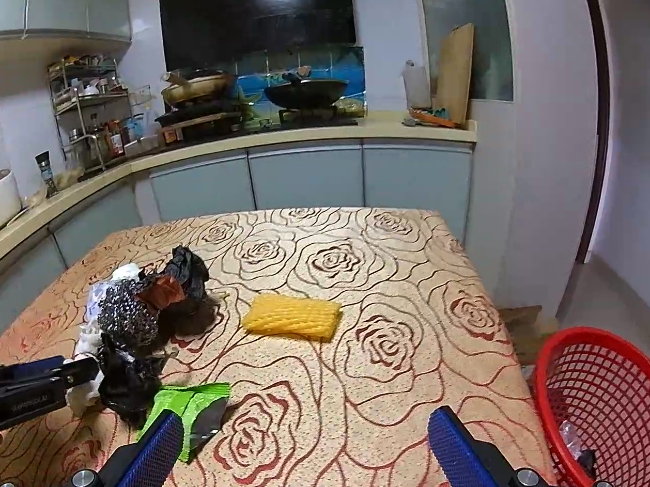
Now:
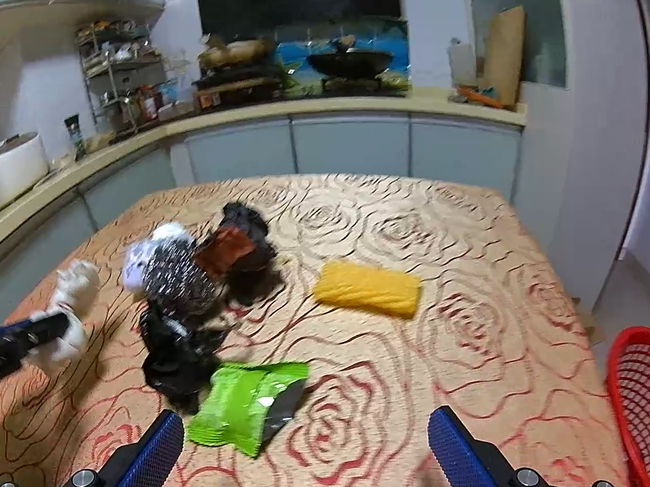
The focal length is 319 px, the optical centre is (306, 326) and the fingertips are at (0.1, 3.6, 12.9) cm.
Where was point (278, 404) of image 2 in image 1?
[202, 418]
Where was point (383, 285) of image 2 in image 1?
[302, 313]
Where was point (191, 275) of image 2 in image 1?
[133, 312]
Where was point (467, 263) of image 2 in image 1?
[392, 285]
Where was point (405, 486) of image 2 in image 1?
[312, 485]
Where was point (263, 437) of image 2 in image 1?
[192, 446]
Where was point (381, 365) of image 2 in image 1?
[297, 383]
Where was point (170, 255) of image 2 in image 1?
[116, 296]
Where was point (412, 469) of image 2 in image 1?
[318, 471]
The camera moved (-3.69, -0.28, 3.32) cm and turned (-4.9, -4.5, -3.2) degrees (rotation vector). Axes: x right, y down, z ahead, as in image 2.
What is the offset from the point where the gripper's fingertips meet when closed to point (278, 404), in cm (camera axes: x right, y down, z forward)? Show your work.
Same point in image 1: (202, 418)
Lens distortion: too large to triangulate
Depth ≈ 16.5 cm
Right of the camera ≈ -1.5 cm
Down from the camera ≈ 4.2 cm
From the fingertips = (right, down, depth) − fingertips = (-1.5, 4.2, 16.5) − (0.1, 3.6, 12.9) = (-1.6, 0.6, 3.6) cm
Is that point where the fingertips would close? no
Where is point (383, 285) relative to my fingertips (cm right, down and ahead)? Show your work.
Same point in image 1: (302, 313)
Lens distortion: small
Without the rotation = (302, 313) rotated by (4.9, 4.5, 3.2) degrees = (329, 286)
Parallax in x = 329 − 383 = -54 px
Pixels from centre = 329 − 306 = 23 px
Depth = (focal length × move right − pixels from centre × move ahead) / parallax = (319 × (-3.69) − 23 × 3.32) / (-54) = (-1177.11 − 76.36) / (-54) = -1253.47 / (-54) = 23.2 cm
Right of the camera ≈ 5.8 cm
Down from the camera ≈ -3.1 cm
From the fingertips = (right, down, depth) − fingertips = (5.8, -3.1, 23.2) − (0.1, 3.6, 12.9) = (5.7, -6.7, 10.3) cm
Is that point where the fingertips would close? no
